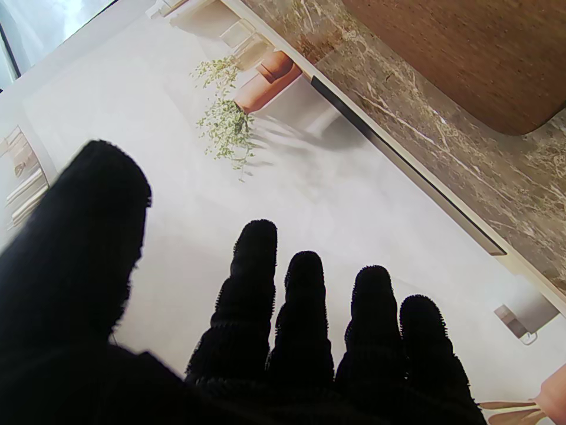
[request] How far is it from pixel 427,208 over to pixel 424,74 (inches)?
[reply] 12.2 inches
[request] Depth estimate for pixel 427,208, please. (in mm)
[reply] 562 millimetres
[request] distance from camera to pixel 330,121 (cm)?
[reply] 67.4 centimetres
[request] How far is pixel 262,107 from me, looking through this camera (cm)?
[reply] 73.1 centimetres
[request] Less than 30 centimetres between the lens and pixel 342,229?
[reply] no
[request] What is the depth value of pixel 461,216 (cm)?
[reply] 50.2 centimetres
